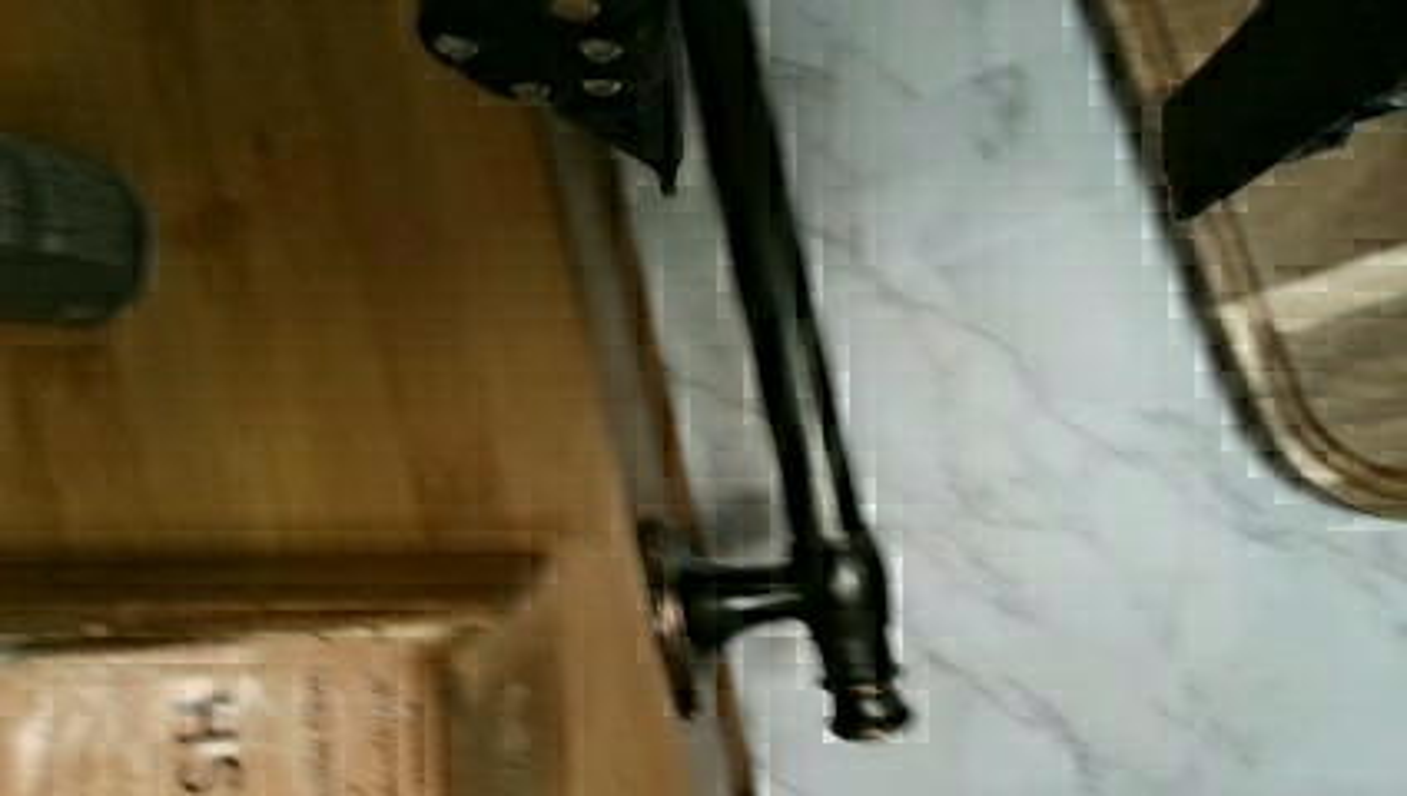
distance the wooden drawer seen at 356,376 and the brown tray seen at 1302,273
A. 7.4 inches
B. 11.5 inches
B. 11.5 inches
